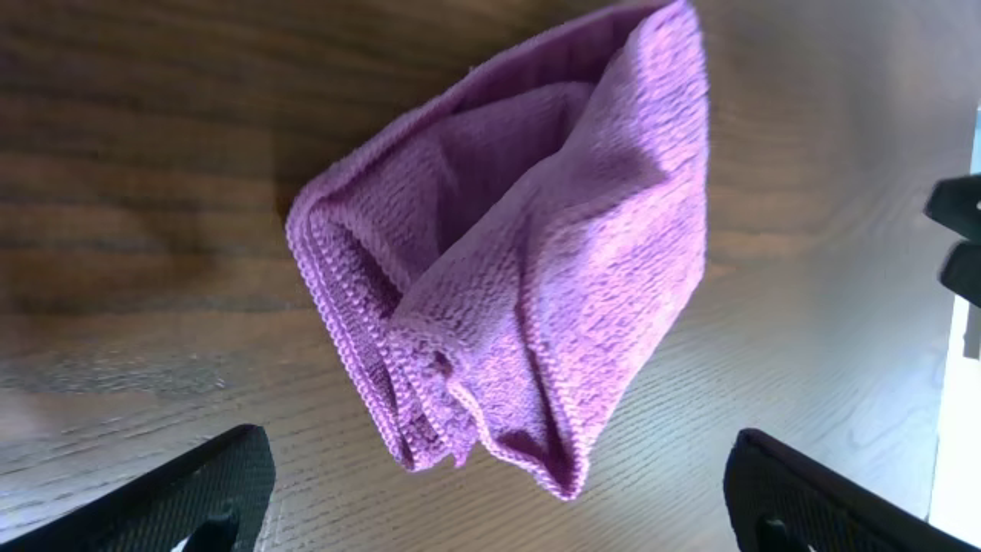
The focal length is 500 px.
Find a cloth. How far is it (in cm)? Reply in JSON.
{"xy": [498, 232], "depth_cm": 12.0}
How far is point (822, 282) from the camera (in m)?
0.381
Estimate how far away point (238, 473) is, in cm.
8.4
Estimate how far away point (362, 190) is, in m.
0.128
